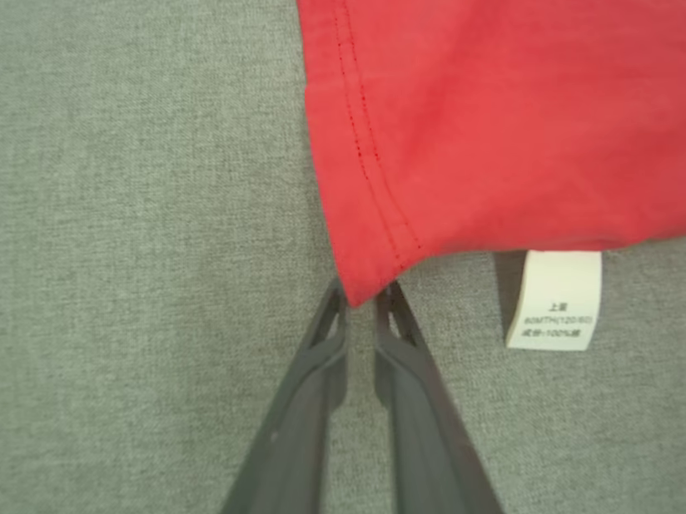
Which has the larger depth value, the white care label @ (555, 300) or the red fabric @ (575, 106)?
the red fabric

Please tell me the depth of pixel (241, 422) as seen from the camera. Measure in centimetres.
It's about 10.8 cm away.

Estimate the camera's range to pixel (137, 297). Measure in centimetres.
The depth is 11.6 cm.

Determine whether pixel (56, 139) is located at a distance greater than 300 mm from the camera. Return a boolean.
False

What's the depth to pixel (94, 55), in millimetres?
It's 141 mm away.

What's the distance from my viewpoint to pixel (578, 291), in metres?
It's 0.109 m away.

